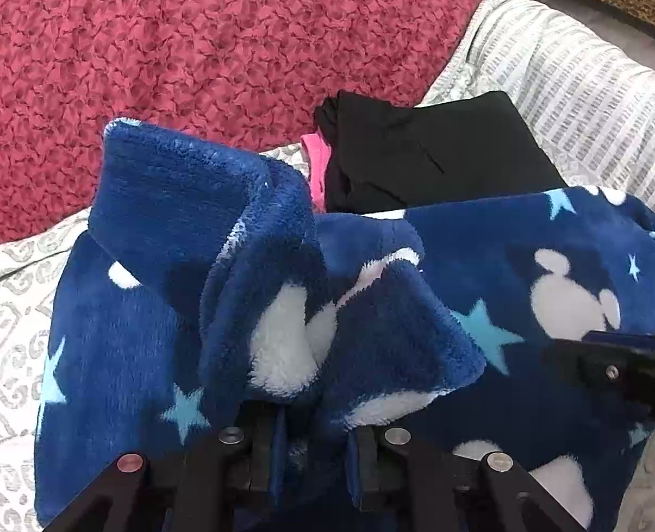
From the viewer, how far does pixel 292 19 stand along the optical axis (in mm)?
291

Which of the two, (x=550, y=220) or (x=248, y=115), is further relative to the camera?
(x=248, y=115)

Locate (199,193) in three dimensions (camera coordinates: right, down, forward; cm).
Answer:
(-3.5, -2.0, 8.6)

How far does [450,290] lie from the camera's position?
21.6cm

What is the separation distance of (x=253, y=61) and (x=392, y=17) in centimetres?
18.9

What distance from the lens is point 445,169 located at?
0.31 m

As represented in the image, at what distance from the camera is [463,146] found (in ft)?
1.12

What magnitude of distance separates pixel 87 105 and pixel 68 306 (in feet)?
0.74

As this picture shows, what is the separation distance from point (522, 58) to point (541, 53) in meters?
0.03

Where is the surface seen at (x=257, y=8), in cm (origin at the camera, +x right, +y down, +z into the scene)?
(-6.8, -27.0, 26.9)

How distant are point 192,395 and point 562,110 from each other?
0.49m

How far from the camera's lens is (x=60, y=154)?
0.854 ft

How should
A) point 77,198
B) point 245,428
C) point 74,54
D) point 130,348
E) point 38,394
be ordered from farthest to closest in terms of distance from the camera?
point 77,198
point 74,54
point 38,394
point 130,348
point 245,428

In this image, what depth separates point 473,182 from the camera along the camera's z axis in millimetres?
308

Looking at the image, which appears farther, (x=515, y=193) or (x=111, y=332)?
(x=515, y=193)

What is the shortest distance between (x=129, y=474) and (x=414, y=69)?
0.48 m

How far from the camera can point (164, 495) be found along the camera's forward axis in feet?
0.19

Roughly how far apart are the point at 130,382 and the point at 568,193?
1.210ft

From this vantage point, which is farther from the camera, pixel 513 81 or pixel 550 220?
pixel 513 81

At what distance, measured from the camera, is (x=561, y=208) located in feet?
0.81

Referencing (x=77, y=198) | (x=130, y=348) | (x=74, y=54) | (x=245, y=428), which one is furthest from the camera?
(x=77, y=198)

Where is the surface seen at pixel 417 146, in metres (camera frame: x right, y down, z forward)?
(0.096, -0.127, 0.333)

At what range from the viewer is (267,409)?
8.7 centimetres
